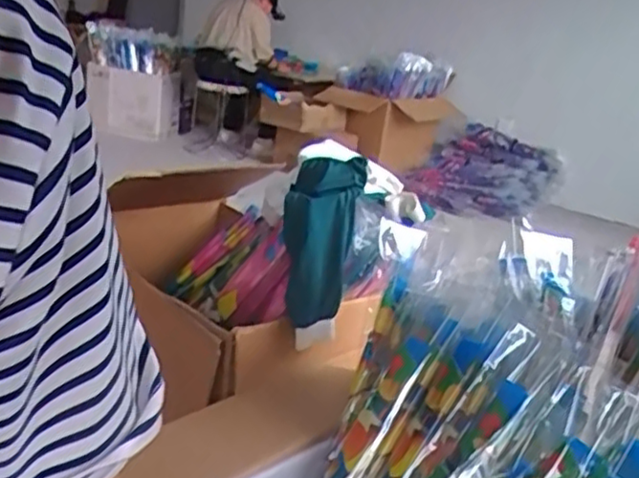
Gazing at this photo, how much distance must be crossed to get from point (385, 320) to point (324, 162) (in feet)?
0.965

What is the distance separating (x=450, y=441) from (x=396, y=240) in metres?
0.336

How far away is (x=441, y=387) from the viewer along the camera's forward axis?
85.7 cm

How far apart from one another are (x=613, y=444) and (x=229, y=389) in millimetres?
577

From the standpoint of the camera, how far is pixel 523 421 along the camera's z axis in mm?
793

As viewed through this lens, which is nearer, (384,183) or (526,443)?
(526,443)

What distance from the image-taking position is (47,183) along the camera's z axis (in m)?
0.214

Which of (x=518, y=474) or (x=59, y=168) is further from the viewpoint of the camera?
(x=518, y=474)

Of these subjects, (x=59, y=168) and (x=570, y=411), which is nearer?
(x=59, y=168)

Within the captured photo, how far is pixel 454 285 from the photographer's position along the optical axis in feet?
3.088

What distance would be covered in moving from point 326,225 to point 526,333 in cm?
39.5

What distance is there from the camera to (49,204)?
0.710 feet

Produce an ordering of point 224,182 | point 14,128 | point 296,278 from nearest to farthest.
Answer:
point 14,128
point 296,278
point 224,182

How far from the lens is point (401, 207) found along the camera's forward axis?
47.41 inches

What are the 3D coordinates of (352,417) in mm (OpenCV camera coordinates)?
(44, 239, 907)

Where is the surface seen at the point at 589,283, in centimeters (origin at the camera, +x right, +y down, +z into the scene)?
(39.4, 6.5, 98.7)

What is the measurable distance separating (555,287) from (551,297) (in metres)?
0.017

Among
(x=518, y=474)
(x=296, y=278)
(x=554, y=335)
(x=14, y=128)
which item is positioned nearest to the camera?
(x=14, y=128)

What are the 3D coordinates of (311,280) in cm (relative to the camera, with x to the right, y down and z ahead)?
(-1.3, 6.8, 110.5)

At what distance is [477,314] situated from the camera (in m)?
0.933

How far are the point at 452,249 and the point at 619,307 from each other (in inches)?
11.50

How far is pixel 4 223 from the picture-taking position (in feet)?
0.676

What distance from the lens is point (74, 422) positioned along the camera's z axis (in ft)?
0.895
